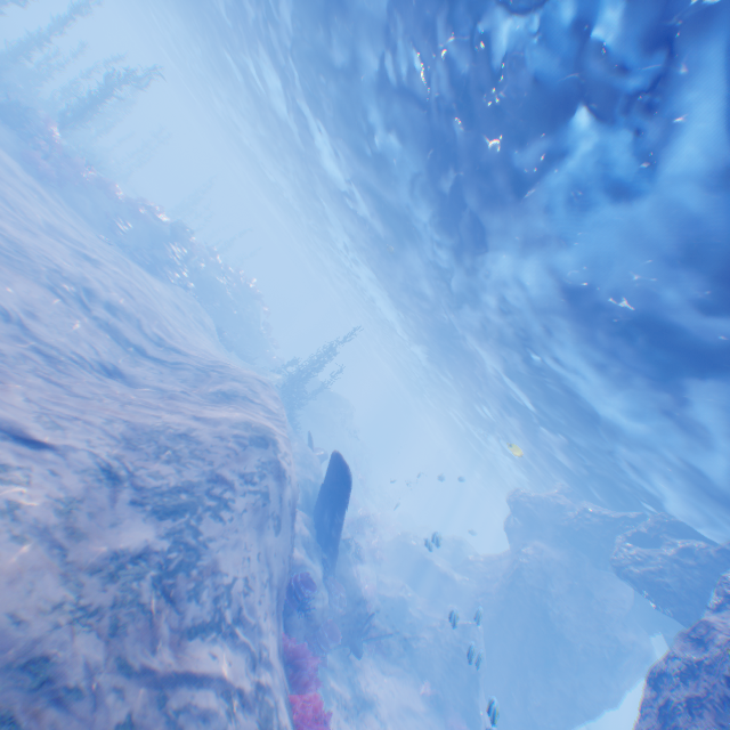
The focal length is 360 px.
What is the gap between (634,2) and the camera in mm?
5602

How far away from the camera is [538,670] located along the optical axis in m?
18.2

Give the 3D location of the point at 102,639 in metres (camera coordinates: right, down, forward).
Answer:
(-2.93, 3.05, 4.06)

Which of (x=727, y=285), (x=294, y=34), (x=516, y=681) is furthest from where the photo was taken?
(x=516, y=681)

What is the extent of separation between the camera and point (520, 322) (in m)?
14.8

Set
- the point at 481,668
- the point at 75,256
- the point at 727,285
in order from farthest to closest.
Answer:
the point at 481,668
the point at 75,256
the point at 727,285

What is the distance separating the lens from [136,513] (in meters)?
5.72

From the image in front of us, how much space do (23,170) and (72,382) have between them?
587 inches

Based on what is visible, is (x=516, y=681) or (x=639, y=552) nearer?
(x=639, y=552)

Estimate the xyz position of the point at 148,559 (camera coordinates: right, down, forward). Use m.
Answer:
(-3.16, 2.84, 5.34)

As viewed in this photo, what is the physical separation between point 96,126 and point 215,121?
16.1m

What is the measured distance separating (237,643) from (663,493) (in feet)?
52.6

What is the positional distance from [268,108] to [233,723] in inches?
1158

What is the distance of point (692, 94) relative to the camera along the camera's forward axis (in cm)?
573

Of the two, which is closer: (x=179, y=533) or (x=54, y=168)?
(x=179, y=533)

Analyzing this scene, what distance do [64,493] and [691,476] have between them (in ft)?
54.5

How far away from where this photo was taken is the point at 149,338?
13062 millimetres

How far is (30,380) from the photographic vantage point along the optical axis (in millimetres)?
7129

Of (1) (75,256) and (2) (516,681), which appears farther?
(2) (516,681)

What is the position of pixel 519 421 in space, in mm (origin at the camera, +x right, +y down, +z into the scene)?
(9713, 3548, 22938)

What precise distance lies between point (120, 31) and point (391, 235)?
87.4 meters

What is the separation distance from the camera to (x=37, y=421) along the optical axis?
19.7 feet

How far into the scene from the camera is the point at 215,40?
24.2 m
